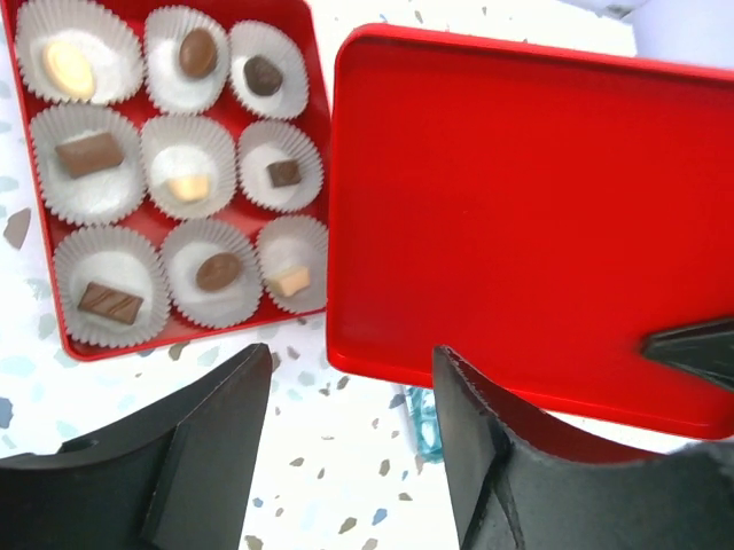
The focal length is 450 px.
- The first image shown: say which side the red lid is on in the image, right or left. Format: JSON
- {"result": "right"}
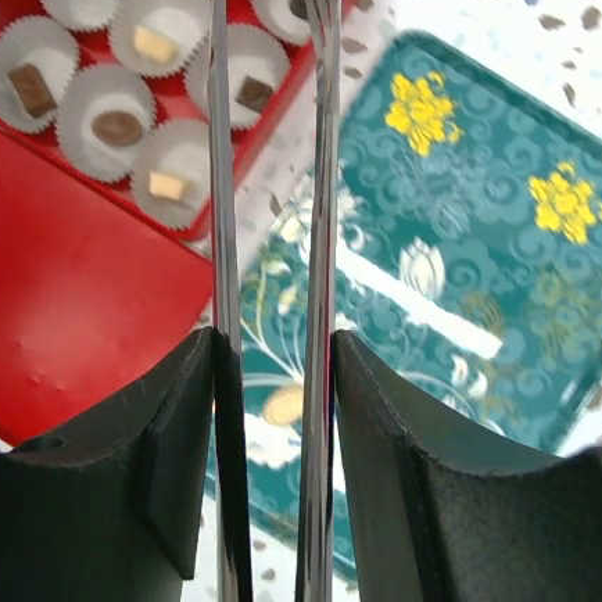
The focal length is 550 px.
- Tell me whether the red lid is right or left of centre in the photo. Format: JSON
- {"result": "left"}
